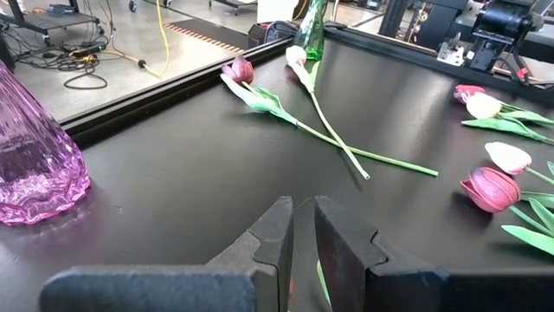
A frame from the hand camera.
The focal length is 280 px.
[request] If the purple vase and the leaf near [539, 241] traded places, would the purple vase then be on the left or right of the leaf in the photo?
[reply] Right.
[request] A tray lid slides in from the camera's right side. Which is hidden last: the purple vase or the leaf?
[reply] The purple vase.
